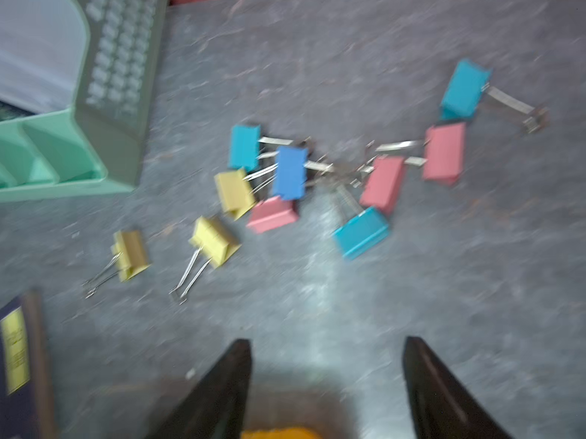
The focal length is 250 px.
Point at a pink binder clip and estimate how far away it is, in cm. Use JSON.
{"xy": [442, 166], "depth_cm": 25.0}
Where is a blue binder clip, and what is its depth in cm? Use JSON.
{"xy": [289, 182], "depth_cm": 27.5}
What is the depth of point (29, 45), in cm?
28.4
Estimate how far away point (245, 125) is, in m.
0.335
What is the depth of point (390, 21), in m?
0.314
